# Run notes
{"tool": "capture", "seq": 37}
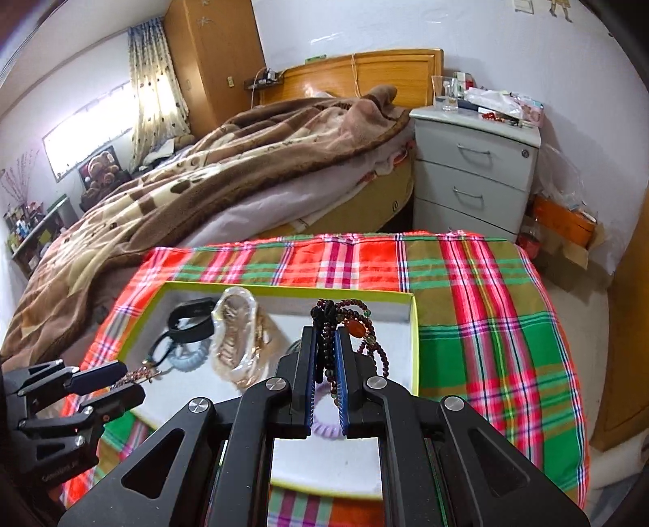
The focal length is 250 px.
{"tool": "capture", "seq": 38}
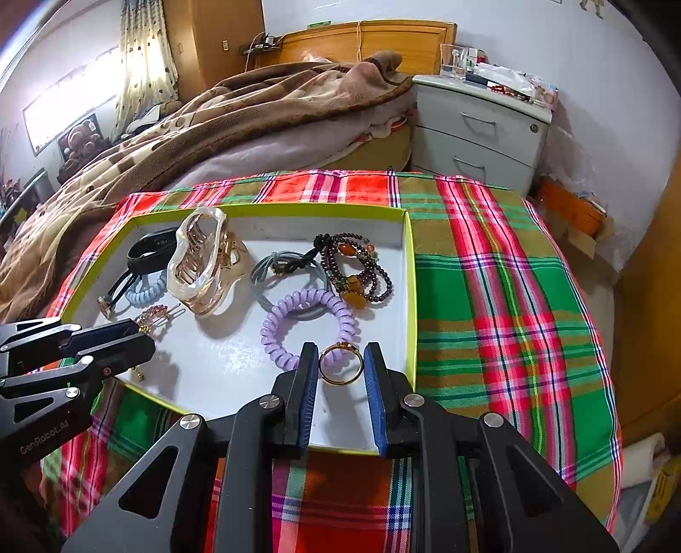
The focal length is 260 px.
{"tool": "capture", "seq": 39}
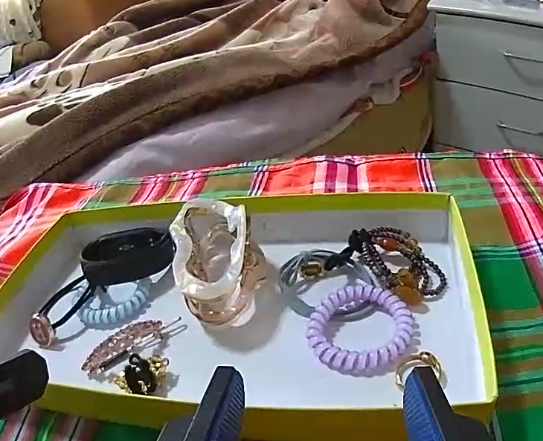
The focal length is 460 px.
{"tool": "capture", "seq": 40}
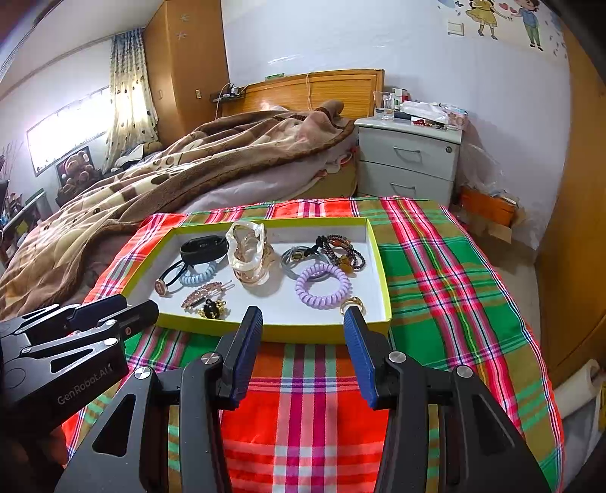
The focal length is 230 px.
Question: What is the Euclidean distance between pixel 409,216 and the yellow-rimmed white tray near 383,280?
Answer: Approximately 182 mm

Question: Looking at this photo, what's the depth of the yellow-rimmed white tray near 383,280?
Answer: Approximately 192 mm

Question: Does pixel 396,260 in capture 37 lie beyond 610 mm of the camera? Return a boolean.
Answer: False

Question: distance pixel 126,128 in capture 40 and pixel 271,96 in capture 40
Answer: Approximately 1625 mm

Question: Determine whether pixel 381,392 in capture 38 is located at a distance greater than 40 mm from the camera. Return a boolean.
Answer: True

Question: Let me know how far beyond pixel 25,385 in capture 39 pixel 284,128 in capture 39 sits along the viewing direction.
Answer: Approximately 526 mm

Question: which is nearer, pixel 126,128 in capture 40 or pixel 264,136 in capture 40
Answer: Pixel 264,136 in capture 40

